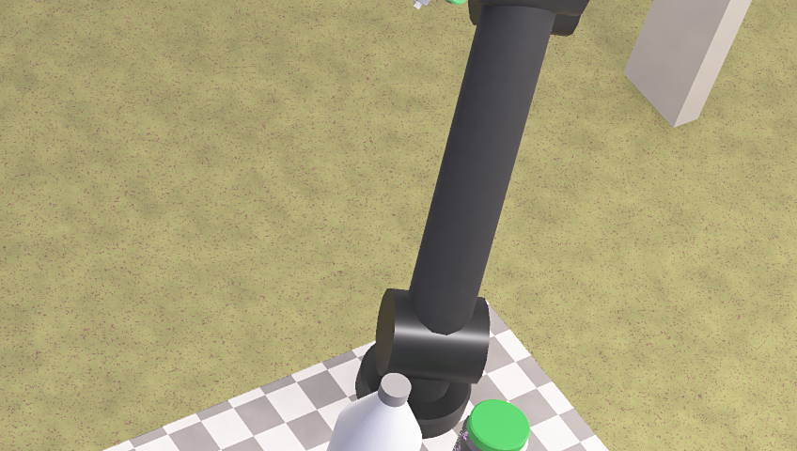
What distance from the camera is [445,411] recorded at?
2.590 meters

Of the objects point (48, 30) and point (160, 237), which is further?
point (48, 30)

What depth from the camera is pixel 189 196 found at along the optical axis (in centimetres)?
399.4

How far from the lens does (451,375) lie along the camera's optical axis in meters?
2.537

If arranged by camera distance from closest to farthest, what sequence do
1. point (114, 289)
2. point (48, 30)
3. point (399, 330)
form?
point (399, 330), point (114, 289), point (48, 30)

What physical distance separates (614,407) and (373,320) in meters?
0.432

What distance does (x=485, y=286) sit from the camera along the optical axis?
13.158ft

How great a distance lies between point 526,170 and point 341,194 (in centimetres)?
36.8

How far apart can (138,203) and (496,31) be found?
5.726ft

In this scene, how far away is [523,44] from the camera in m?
2.309

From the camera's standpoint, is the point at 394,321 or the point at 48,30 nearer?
the point at 394,321

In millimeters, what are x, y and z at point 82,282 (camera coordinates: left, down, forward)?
(523, 94, 3813)

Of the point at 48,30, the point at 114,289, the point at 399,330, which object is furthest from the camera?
the point at 48,30

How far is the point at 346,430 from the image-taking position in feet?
7.456

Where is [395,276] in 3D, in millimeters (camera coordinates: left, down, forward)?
(6, 88, 3978)

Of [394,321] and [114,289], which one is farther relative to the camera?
[114,289]

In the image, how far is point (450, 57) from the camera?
4.381m

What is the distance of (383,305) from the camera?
2569mm

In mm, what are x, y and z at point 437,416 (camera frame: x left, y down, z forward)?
(-44, 214, 2582)

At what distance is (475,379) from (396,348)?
0.339ft

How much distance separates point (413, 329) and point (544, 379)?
0.845ft

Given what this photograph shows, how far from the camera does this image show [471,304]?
2.508 meters

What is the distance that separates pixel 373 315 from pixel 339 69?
0.588 metres
